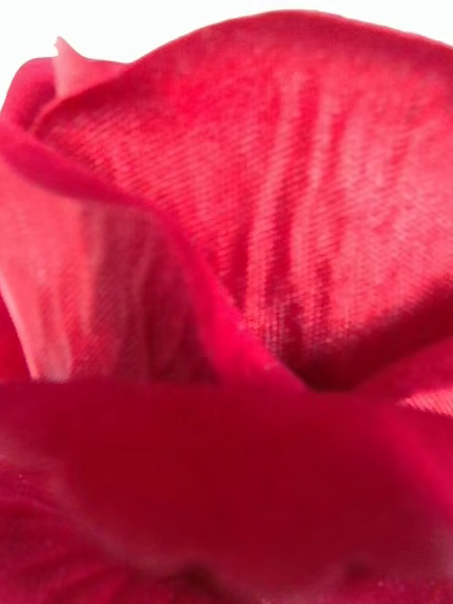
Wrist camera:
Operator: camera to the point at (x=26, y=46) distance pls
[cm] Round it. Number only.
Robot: 19
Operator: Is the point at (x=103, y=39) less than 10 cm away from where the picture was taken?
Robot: No
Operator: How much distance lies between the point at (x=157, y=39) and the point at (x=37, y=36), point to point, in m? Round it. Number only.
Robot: 0.05
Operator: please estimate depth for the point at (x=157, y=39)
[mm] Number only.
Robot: 207
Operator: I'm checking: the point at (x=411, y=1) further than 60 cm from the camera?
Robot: No
